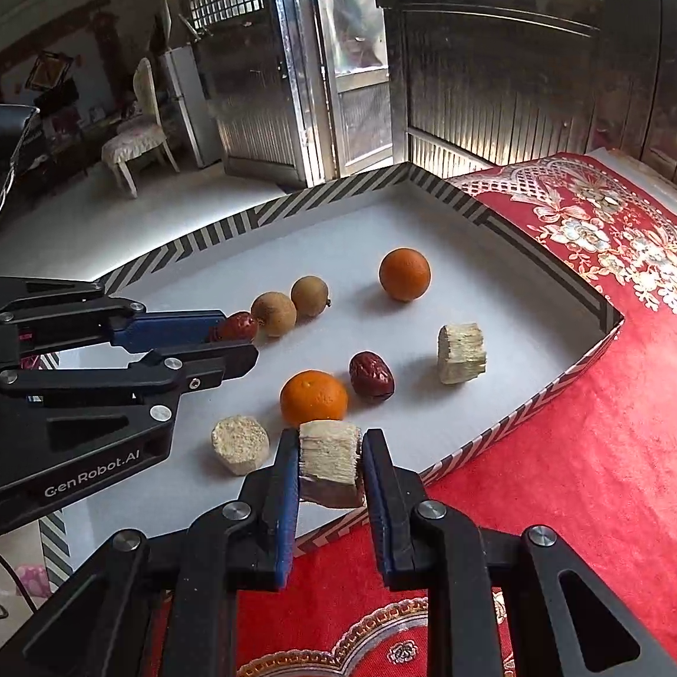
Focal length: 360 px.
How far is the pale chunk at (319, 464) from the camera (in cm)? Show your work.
Physical span ≈ 1.7 cm
Edges: (299, 465), (357, 463)
Span in the image = √((357 − 299)² + (465 − 463)²) = 58 px
Depth = focal length × physical span ÷ span in the image = 360 × 1.7 ÷ 58 = 10.6 cm
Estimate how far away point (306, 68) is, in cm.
142.2
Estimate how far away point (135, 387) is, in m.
0.109
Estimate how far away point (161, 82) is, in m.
1.989
